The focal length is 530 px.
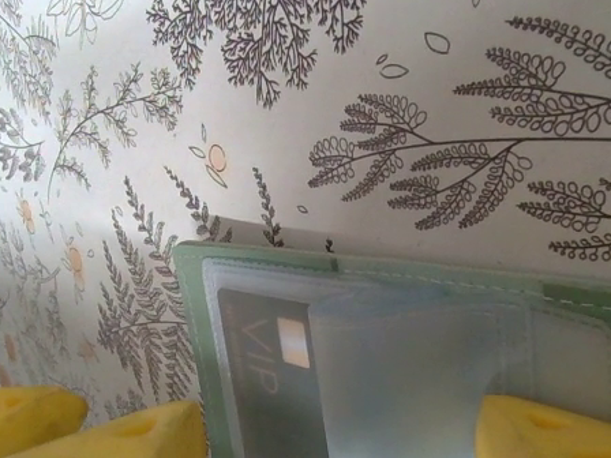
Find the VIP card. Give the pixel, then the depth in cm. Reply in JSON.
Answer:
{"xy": [257, 412], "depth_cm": 14.1}

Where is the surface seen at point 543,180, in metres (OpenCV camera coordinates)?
(0.037, -0.008, 0.081)

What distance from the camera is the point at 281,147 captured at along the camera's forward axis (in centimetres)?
12.3

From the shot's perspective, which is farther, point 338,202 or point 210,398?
point 210,398

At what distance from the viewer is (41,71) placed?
0.22 m

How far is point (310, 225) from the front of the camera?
0.400 ft

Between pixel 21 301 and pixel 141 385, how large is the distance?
5.75 inches

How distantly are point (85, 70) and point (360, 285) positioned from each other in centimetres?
13.9

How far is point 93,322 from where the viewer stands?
0.24 m

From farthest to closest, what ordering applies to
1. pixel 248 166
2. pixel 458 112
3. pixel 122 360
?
pixel 122 360 > pixel 248 166 > pixel 458 112

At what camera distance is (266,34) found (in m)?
0.12

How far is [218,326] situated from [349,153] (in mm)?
63

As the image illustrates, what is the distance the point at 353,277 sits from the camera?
11.0cm

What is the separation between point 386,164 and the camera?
0.10 m

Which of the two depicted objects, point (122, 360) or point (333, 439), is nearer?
point (333, 439)

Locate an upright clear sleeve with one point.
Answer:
(400, 412)

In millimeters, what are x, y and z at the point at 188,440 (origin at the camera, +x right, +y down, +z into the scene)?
(-19, 34, 86)

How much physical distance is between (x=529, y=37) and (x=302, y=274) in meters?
0.07

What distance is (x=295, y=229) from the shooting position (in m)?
0.13
